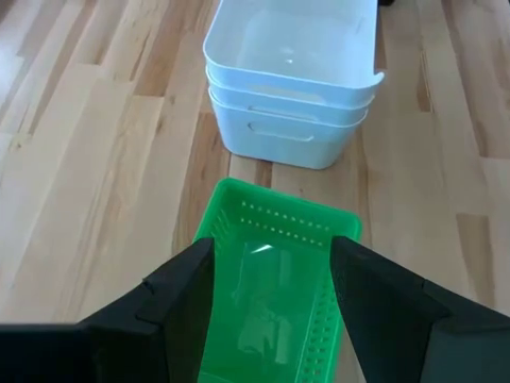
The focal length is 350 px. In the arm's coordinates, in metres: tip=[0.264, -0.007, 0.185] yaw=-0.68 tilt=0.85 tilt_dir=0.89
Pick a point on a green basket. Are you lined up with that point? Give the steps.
Green basket: at (275, 329)
Where the gripper would land if it went straight down: (259, 333)
Gap right in the image ≈ 0.013 m
Gap up in the image ≈ 0.004 m
Image right, in the arm's axes = (cos(yaw), sin(yaw)) = (cos(-0.68), sin(-0.68)) = (0.778, -0.629)
Image up, in the arm's axes = (-sin(yaw), cos(yaw)) = (0.629, 0.778)
Move = gap right × image right + gap up × image up = 0.013 × (0.778, -0.629) + 0.004 × (0.629, 0.778) = (0.013, -0.005) m
Goal = tip + move = (0.264, -0.007) + (0.013, -0.005) = (0.277, -0.012) m
Distance to move = √(0.013² + (-0.005)²) = 0.014 m
Lined up (within 0.02 m)? 0.014 < 0.02, so yes
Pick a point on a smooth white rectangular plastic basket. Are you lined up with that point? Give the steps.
Smooth white rectangular plastic basket: at (277, 105)
Where the gripper would land if it went straight down: (259, 333)
Gap right in the image ≈ 0.015 m
Gap up in the image ≈ 0.158 m
Image right, in the arm's axes = (cos(yaw), sin(yaw)) = (cos(-0.68), sin(-0.68)) = (0.778, -0.629)
Image up, in the arm's axes = (-sin(yaw), cos(yaw)) = (0.629, 0.778)
Move = gap right × image right + gap up × image up = 0.015 × (0.778, -0.629) + 0.158 × (0.629, 0.778) = (0.111, 0.113) m
Goal = tip + move = (0.264, -0.007) + (0.111, 0.113) = (0.375, 0.106) m
Distance to move = √(0.111² + 0.113²) = 0.158 m
Lined up (within 0.02 m)? 0.158 ≥ 0.02, so no
